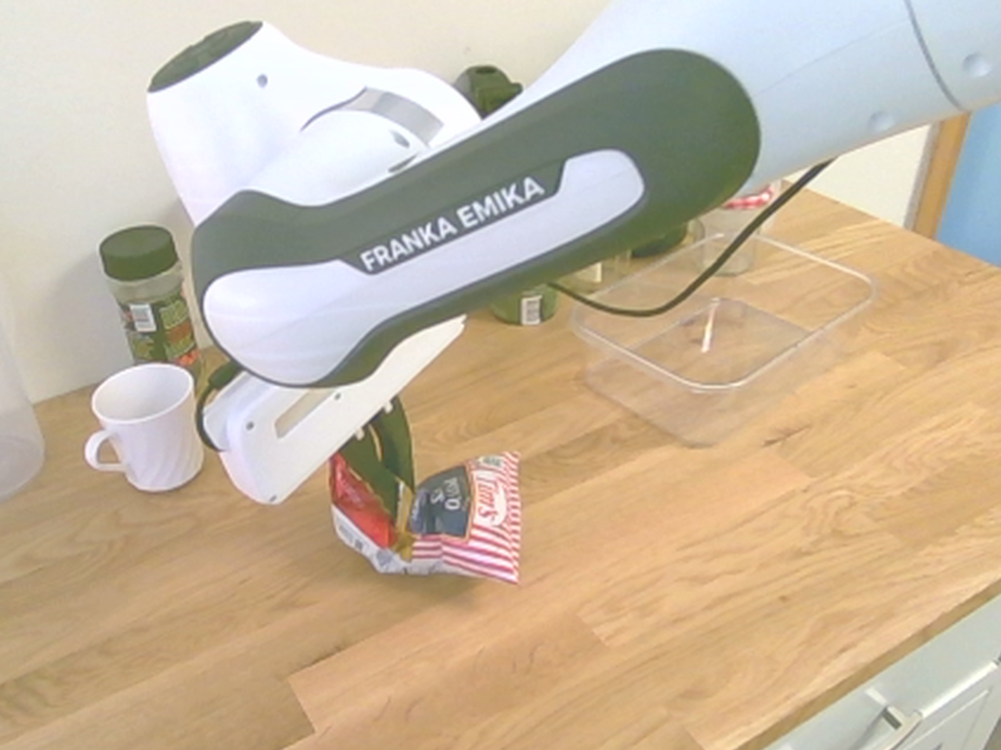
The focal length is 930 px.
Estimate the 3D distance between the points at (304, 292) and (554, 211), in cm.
11.3
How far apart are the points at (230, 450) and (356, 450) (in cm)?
10.0
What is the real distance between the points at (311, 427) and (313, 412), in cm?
0.9
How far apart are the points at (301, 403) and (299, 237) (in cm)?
21.8
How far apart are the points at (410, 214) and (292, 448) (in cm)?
26.9
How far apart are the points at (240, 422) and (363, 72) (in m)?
0.21
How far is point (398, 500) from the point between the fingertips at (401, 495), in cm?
1.7
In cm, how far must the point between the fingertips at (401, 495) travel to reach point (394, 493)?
2.4
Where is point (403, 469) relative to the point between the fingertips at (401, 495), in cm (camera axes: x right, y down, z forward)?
0.2, -2.1, -2.2
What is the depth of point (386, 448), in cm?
67.3
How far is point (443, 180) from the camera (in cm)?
33.3
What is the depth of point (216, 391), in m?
0.54
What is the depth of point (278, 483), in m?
0.58
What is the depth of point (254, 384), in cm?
55.7
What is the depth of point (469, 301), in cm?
36.3
